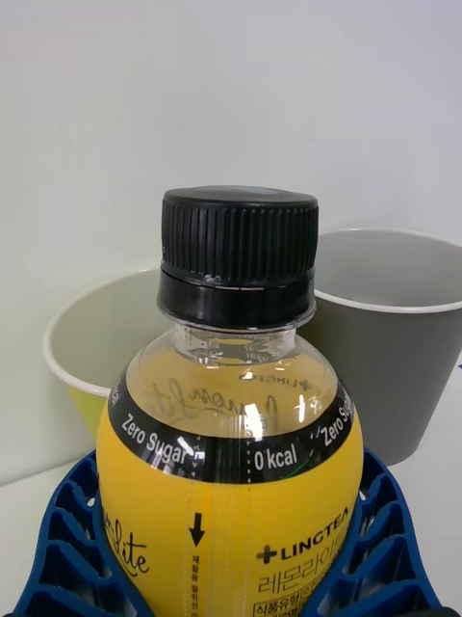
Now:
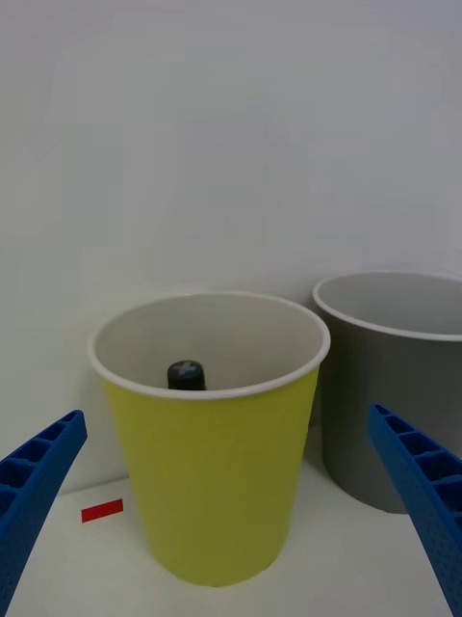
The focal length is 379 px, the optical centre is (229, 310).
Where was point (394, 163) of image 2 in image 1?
[366, 116]
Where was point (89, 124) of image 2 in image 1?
[18, 93]
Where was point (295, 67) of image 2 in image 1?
[252, 9]
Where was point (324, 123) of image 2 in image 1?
[289, 75]
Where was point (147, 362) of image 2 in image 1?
[114, 345]
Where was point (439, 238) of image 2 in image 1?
[414, 194]
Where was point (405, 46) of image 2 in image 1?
out of view
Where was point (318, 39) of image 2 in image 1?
out of view
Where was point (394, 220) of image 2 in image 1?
[367, 178]
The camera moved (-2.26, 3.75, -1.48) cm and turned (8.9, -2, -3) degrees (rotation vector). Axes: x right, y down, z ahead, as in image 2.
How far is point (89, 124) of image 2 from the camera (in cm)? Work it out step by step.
In image 1: (18, 93)
Lens distortion: small
Without the rotation = (18, 93) rotated by (-8.9, 2, 3) degrees = (58, 159)
Disparity in y = 159 − 124 = 35 px
Pixels from centre = 159 − 310 = -151 px
Depth = (focal length × move down − pixels from centre × move ahead) / disparity = (379 × 3.75 − (-151) × (-1.48)) / 35 = (1421.25 − 223.48) / 35 = 1197.77 / 35 = 34.2 cm
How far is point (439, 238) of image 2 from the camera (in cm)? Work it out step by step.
In image 1: (414, 194)
Lens distortion: small
Without the rotation = (414, 194) rotated by (-8.9, 2, 3) degrees = (429, 264)
Disparity in y = 264 − 238 = 26 px
Pixels from centre = 264 − 310 = -46 px
Depth = (focal length × move down − pixels from centre × move ahead) / disparity = (379 × 3.75 − (-46) × (-1.48)) / 26 = (1421.25 − 68.08) / 26 = 1353.17 / 26 = 52.0 cm
